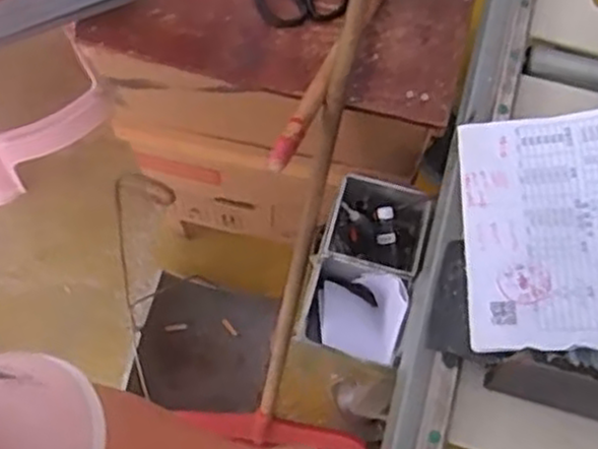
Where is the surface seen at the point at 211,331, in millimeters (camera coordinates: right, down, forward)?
(-167, 203, 1457)

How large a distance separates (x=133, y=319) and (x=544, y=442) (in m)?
0.869

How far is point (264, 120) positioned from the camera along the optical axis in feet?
3.068

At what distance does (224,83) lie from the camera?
886 mm

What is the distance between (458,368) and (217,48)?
428 millimetres

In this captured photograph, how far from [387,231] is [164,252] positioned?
703mm

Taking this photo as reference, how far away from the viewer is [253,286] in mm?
1496

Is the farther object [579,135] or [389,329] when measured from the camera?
[389,329]

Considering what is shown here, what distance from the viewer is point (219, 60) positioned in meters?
0.841

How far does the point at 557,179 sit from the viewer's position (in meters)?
0.652

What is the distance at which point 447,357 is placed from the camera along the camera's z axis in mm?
635

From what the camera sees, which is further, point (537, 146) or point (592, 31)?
point (592, 31)

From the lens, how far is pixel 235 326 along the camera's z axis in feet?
4.743

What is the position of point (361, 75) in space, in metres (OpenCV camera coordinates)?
(0.068, -0.162, 0.840)

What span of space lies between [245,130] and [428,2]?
272 millimetres

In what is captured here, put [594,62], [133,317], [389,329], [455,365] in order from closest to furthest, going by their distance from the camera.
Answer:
[455,365], [594,62], [389,329], [133,317]

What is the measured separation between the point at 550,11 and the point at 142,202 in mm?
939

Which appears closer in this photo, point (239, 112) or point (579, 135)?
point (579, 135)

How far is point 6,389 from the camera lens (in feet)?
1.167

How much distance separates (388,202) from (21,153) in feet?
2.726

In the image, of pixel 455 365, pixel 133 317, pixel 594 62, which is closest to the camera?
pixel 455 365

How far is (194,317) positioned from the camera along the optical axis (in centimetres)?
146.3

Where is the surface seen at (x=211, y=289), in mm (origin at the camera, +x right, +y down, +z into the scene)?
(-168, 123, 1462)
